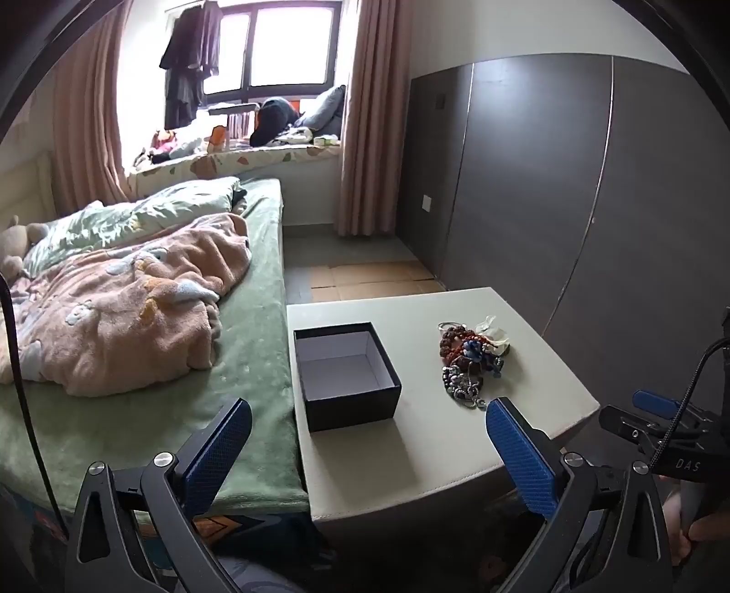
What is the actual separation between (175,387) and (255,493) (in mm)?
193

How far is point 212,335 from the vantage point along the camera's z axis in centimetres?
37.1

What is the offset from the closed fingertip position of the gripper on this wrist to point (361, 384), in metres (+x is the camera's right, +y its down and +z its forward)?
(-0.007, 0.052, 0.222)

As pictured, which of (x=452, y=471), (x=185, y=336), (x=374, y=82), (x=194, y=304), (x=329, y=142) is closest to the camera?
(x=452, y=471)

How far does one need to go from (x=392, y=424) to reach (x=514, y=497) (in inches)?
23.19

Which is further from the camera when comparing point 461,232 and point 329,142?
point 329,142

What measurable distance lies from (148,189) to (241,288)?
63.50 inches

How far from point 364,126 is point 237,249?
4.290 ft

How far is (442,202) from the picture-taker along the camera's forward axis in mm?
1335

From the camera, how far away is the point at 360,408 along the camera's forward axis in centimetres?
28.5

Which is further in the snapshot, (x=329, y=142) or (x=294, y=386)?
(x=329, y=142)

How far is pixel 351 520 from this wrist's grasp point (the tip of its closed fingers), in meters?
0.194

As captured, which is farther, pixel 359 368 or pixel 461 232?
pixel 461 232

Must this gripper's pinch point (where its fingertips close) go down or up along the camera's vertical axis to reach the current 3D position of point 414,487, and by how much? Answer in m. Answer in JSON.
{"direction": "down", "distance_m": 0.137}

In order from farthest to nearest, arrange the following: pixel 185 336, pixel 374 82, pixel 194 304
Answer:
1. pixel 374 82
2. pixel 194 304
3. pixel 185 336

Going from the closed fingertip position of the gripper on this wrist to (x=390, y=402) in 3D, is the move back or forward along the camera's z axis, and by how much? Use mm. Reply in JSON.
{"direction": "forward", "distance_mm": 166}

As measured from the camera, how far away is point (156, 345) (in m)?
0.291

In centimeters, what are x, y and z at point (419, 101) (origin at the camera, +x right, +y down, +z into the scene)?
(31.8, -131.6, 131.6)

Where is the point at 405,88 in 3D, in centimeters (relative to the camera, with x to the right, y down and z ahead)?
(24.2, -143.5, 132.0)

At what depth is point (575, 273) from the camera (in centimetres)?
65.7

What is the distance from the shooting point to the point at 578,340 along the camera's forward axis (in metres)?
0.667

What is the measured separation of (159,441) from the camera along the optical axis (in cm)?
24.2

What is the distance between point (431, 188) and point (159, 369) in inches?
59.07

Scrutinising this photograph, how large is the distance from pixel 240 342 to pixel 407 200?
161.3cm

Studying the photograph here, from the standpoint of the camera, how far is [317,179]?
64.90 inches

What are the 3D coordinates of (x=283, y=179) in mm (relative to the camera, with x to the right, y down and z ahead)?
(-533, -876, 1585)

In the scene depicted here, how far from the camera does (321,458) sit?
0.873 feet
